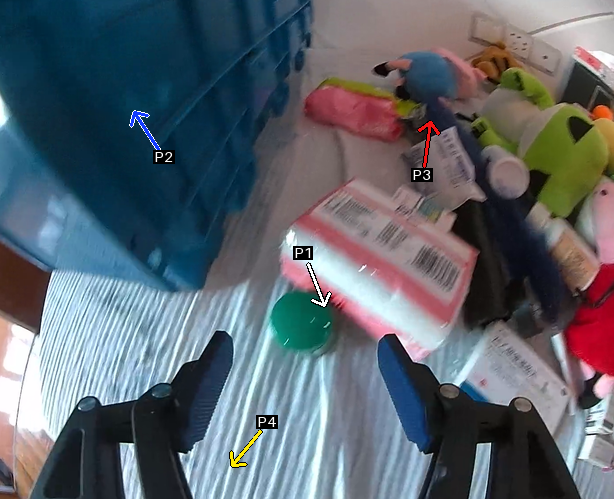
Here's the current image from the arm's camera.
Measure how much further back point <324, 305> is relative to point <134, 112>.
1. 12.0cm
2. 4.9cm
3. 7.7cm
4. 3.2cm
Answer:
3.
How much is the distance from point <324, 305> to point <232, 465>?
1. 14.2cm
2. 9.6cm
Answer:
1.
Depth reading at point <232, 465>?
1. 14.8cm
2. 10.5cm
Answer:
1.
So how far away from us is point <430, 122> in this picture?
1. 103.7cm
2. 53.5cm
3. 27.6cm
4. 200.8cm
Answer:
3.
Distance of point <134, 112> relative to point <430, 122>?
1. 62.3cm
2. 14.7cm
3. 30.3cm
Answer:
3.
